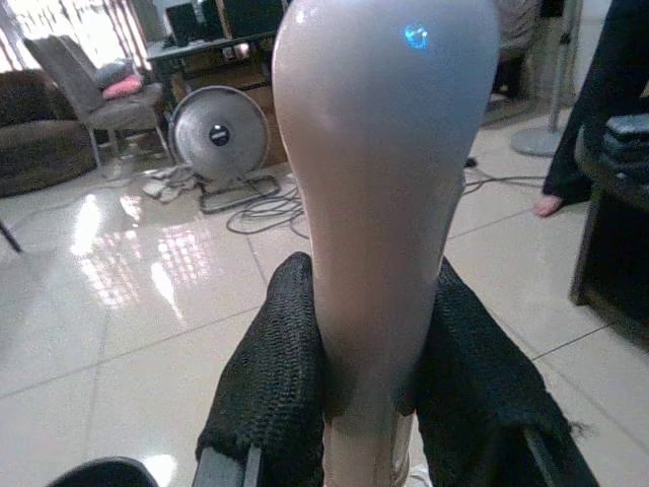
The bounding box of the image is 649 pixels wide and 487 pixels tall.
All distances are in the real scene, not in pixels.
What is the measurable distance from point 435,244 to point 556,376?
41.10 inches

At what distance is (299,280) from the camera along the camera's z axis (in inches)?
2.87

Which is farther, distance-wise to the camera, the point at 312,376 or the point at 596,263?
the point at 596,263

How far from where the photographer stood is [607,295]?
38.57 inches

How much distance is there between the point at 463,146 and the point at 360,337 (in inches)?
1.30

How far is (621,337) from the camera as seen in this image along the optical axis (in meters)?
0.988

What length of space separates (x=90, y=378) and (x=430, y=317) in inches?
51.58

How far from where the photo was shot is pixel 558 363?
954mm

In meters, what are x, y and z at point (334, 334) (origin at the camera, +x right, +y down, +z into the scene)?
(0.001, 0.014, 0.066)

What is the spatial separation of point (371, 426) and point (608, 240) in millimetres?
1102

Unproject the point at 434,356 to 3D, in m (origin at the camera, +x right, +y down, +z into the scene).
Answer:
(0.018, 0.018, 0.069)

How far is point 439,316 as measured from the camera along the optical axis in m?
0.070

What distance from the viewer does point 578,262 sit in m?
1.036

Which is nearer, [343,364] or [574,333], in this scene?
[343,364]

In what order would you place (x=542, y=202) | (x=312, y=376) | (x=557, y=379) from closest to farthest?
1. (x=312, y=376)
2. (x=557, y=379)
3. (x=542, y=202)

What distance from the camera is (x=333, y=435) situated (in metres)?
0.083

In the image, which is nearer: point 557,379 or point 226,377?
point 226,377

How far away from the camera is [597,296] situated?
999mm

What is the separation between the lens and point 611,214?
93.1cm

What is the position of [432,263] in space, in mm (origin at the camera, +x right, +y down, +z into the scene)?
(15, 2, 60)

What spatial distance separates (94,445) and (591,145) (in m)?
1.351

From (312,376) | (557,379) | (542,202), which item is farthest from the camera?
(542,202)
